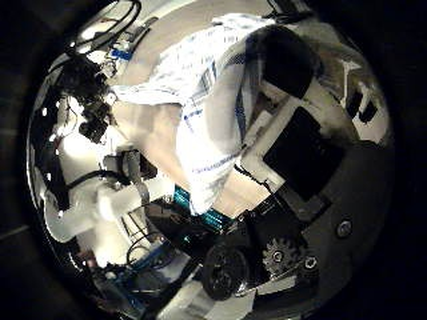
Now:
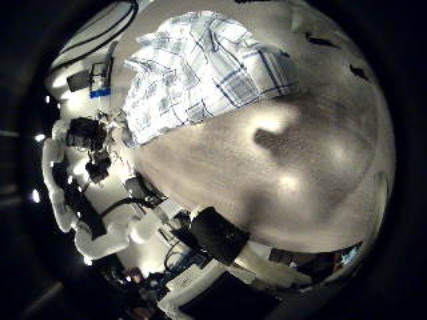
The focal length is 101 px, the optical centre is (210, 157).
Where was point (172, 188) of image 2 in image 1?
[174, 158]
